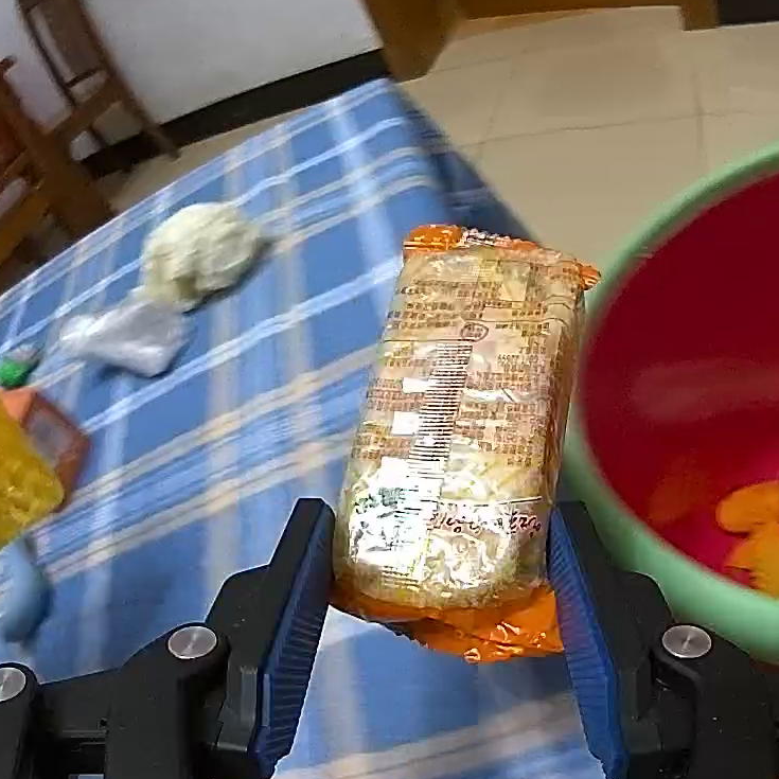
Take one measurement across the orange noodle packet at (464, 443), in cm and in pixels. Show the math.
Physical span: about 4.0 cm
Opposite edges: (357, 432), (560, 453)
Span in pixels = sqrt((560 - 357)^2 + (453 - 432)^2) = 204 px
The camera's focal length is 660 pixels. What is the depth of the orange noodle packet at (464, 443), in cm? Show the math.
Depth = focal length * physical span / span in pixels = 660 * 4.0 / 204 = 12.9 cm
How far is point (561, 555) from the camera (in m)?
0.107
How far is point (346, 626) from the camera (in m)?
0.176
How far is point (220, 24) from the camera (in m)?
1.894
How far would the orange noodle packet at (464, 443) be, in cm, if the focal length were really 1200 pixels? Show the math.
Depth = focal length * physical span / span in pixels = 1200 * 4.0 / 204 = 23.5 cm
